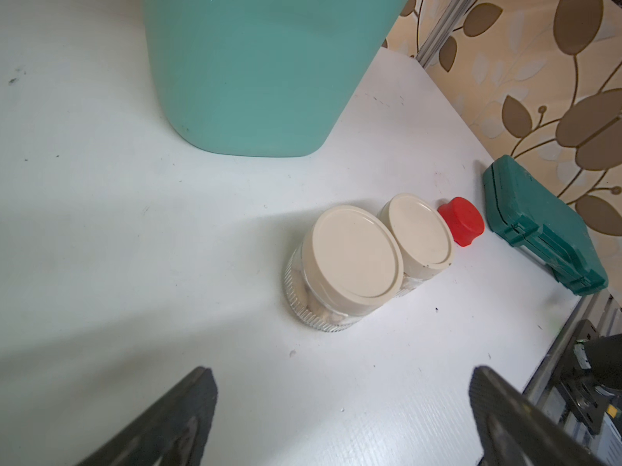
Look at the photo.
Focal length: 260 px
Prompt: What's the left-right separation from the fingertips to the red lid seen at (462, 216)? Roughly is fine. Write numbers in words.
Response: right by seven inches

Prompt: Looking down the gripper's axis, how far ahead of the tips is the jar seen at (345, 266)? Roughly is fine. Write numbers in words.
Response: four inches

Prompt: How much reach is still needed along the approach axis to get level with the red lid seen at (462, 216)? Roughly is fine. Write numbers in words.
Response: eleven inches

